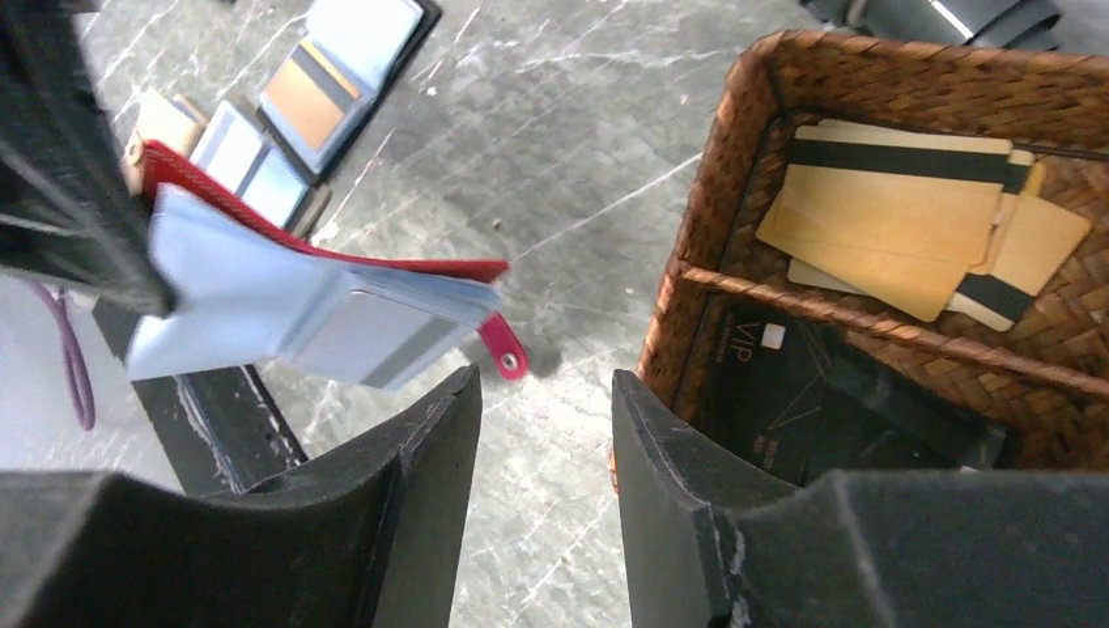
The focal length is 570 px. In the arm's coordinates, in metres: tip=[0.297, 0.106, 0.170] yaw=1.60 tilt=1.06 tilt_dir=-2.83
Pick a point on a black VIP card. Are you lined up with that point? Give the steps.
Black VIP card: at (811, 393)
Going straight down, the gripper lands at: (691, 381)
Offset right in the image ≈ 0.056 m
Offset up in the image ≈ -0.006 m
Image right, in the arm's axes = (cos(yaw), sin(yaw)) = (cos(1.60), sin(1.60)) = (-0.029, 1.000)
Image up, in the arm's axes = (-sin(yaw), cos(yaw)) = (-1.000, -0.029)
Move = offset right * image right + offset up * image up = 0.056 * (-0.029, 1.000) + (-0.006) * (-1.000, -0.029) = (0.004, 0.056) m
Target = tip + move = (0.297, 0.106) + (0.004, 0.056) = (0.301, 0.162) m
Length of the move = sqrt(0.004^2 + 0.056^2) = 0.056 m
Lined up (within 0.02 m)? 0.056 >= 0.02, so no
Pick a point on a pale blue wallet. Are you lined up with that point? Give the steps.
Pale blue wallet: at (249, 295)
Going straight down, the gripper lands at: (691, 381)
Offset right in the image ≈ -0.130 m
Offset up in the image ≈ 0.033 m
Image right, in the arm's axes = (cos(yaw), sin(yaw)) = (cos(1.60), sin(1.60)) = (-0.029, 1.000)
Image up, in the arm's axes = (-sin(yaw), cos(yaw)) = (-1.000, -0.029)
Move = offset right * image right + offset up * image up = -0.130 * (-0.029, 1.000) + 0.033 * (-1.000, -0.029) = (-0.029, -0.131) m
Target = tip + move = (0.297, 0.106) + (-0.029, -0.131) = (0.268, -0.025) m
Length of the move = sqrt((-0.029)^2 + (-0.131)^2) = 0.134 m
Lined up (within 0.02 m)? 0.134 >= 0.02, so no
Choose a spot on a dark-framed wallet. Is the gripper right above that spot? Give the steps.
Dark-framed wallet: at (343, 59)
Going straight down, the gripper lands at: (691, 381)
Offset right in the image ≈ -0.244 m
Offset up in the image ≈ 0.233 m
Image right, in the arm's axes = (cos(yaw), sin(yaw)) = (cos(1.60), sin(1.60)) = (-0.029, 1.000)
Image up, in the arm's axes = (-sin(yaw), cos(yaw)) = (-1.000, -0.029)
Move = offset right * image right + offset up * image up = -0.244 * (-0.029, 1.000) + 0.233 * (-1.000, -0.029) = (-0.226, -0.251) m
Target = tip + move = (0.297, 0.106) + (-0.226, -0.251) = (0.071, -0.145) m
Length of the move = sqrt((-0.226)^2 + (-0.251)^2) = 0.338 m
Lined up (within 0.02 m)? 0.338 >= 0.02, so no
